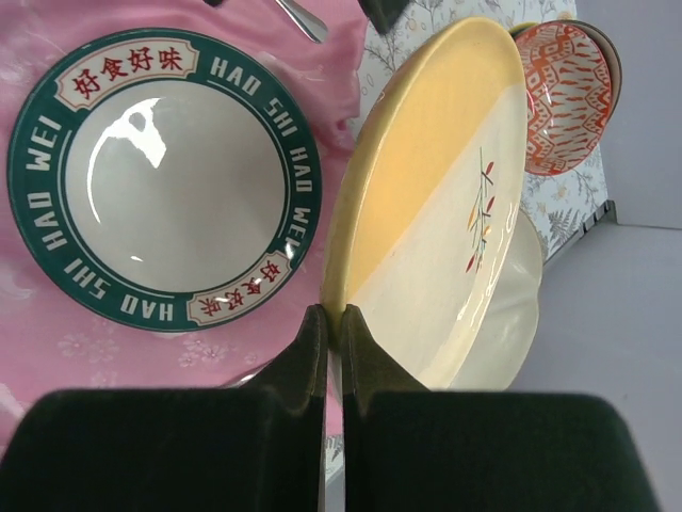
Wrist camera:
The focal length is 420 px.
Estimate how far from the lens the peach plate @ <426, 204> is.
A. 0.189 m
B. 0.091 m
A.
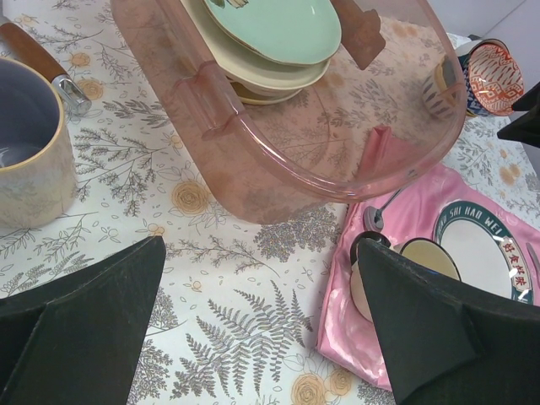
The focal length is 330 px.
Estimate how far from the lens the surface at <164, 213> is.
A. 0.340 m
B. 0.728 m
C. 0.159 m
A.
